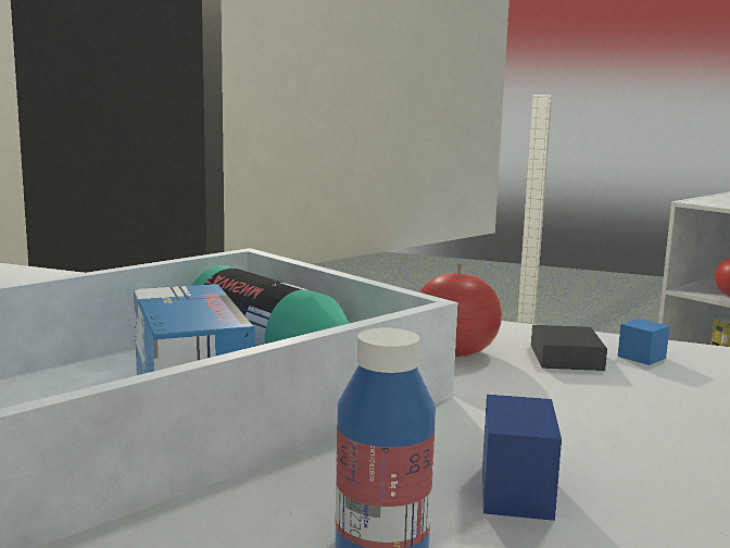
What distance separates the bottle seen at column 385, row 446 from the camera?
A. 39.4 centimetres B. 389.6 centimetres C. 84.6 centimetres D. 181.5 centimetres

A. 39.4 centimetres

How much further from the camera does the block seen at column 643, row 341 appear to be than the point at column 428, row 497?
A. 32.0 centimetres B. 135.5 centimetres C. 278.8 centimetres D. 65.9 centimetres

A. 32.0 centimetres

what is distance of the box seen at column 568, row 348 to the camera
A. 7.8 centimetres B. 71.3 centimetres C. 34.1 centimetres D. 16.3 centimetres

B. 71.3 centimetres

I want to know how far the block seen at column 643, row 341 is from the point at column 102, row 141.
A. 329.3 centimetres B. 711.3 centimetres C. 152.4 centimetres D. 1536.8 centimetres

C. 152.4 centimetres

So how far away from us is the point at column 123, row 283 in this picture?
A. 283.5 centimetres B. 141.7 centimetres C. 70.9 centimetres

C. 70.9 centimetres

I want to know how far the point at column 87, row 233 is from the camera.
A. 121.1 centimetres B. 200.8 centimetres

B. 200.8 centimetres

farther from camera: the point at column 465, row 358 or the point at column 282, row 415?
A. the point at column 465, row 358 B. the point at column 282, row 415

A. the point at column 465, row 358

